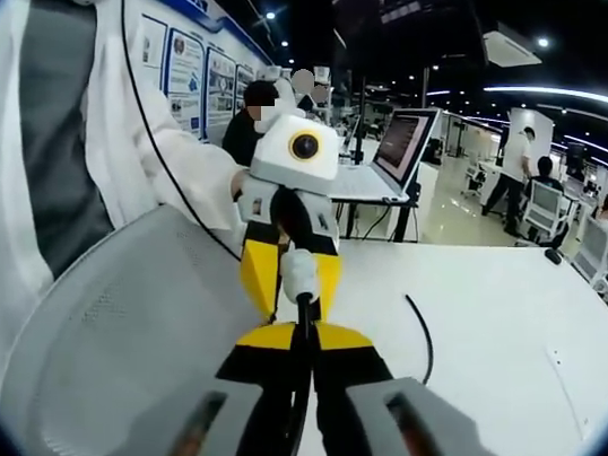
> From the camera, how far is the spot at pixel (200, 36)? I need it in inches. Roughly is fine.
In camera coordinates, the spot at pixel (200, 36) has a depth of 67 inches.
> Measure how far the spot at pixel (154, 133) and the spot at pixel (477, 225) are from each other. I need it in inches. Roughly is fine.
The Euclidean distance from the spot at pixel (154, 133) to the spot at pixel (477, 225) measures 136 inches.
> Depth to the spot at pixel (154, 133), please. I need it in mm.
Looking through the camera, the spot at pixel (154, 133) is about 268 millimetres away.
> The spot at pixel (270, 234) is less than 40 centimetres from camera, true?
yes
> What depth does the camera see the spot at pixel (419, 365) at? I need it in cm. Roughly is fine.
The range from the camera to the spot at pixel (419, 365) is 30 centimetres.
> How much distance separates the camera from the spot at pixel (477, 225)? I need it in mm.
From where the picture was taken, the spot at pixel (477, 225) is about 2592 millimetres away.
